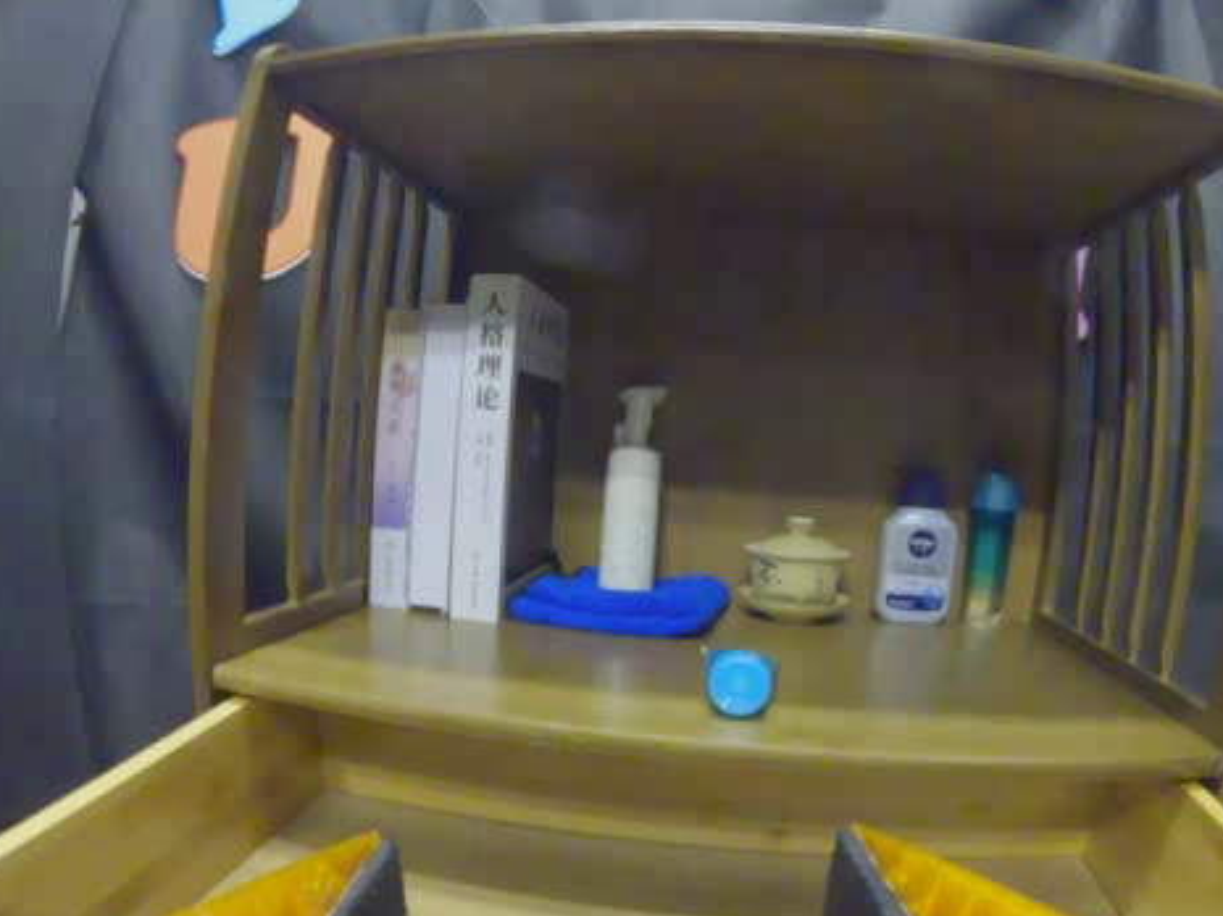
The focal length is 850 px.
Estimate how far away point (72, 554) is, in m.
1.124
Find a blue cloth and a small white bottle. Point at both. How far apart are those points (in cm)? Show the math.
Blue cloth: pixel (653, 611), depth ≈ 59.1 cm
Small white bottle: pixel (921, 546), depth ≈ 64.9 cm
Gap across the image ≈ 22.0 cm
Depth gap = 64.9 − 59.1 = 5.8 cm
Total distance = √(gap across the image² + depth gap²) = √(22.0² + 5.8²) = 22.8 cm
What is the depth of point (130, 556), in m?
1.128
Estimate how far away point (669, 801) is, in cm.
46.6
